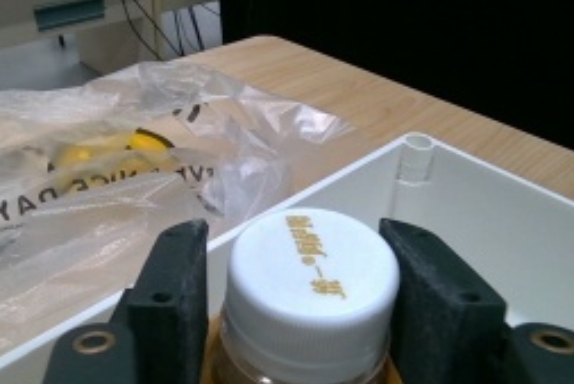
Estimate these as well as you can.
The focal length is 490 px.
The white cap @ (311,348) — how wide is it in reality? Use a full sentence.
The width across the white cap @ (311,348) works out to 26 millimeters.
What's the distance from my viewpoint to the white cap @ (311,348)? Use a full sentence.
In camera coordinates, the white cap @ (311,348) has a depth of 73 millimeters.
